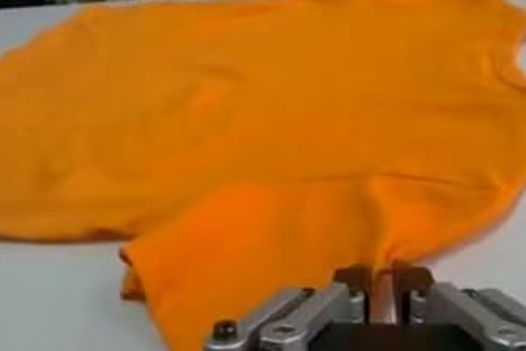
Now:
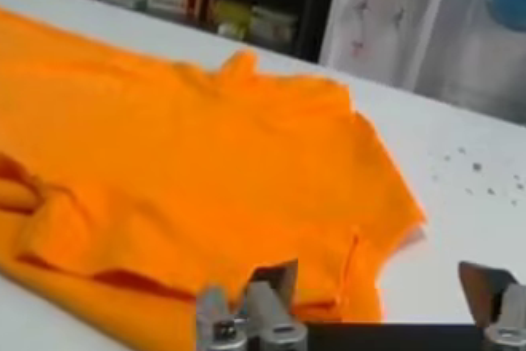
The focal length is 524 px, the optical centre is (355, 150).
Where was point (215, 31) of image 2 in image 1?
hidden
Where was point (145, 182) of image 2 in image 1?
[310, 96]
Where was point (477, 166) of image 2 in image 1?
out of view
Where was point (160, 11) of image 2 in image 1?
hidden
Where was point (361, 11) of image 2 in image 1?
out of view
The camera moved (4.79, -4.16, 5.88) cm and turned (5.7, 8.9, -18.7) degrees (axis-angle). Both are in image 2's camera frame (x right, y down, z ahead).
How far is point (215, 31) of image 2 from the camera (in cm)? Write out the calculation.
Same point in image 1: hidden, so can't triangulate
Depth ≈ 175.1 cm
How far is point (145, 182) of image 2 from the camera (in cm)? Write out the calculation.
Same point in image 1: (310, 96)
Lens distortion: small
With the camera's turn undone = (310, 96) rotated by (-5.7, -8.9, 18.7) degrees = (240, 122)
Parallax in x = 240 - 145 = 95 px
Pixels from centre = 240 - 355 = -115 px
Depth = (focal length * move right - pixels from centre * move ahead) / parallax = (524 * 4.79 - (-115) * 5.88) / 95 = (2509.96 - (-676.2)) / 95 = 3186.16 / 95 = 33.5 cm
